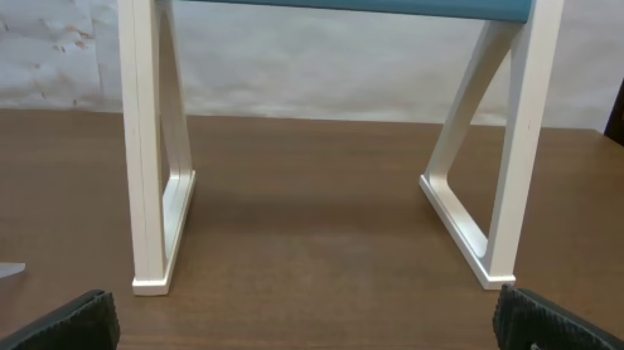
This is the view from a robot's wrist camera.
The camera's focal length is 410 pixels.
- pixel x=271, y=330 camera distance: 11.7 inches
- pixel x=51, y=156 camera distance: 18.8 inches
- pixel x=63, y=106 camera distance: 23.1 inches
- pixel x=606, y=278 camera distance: 14.6 inches
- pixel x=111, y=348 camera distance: 3.8 inches
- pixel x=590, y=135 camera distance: 26.2 inches
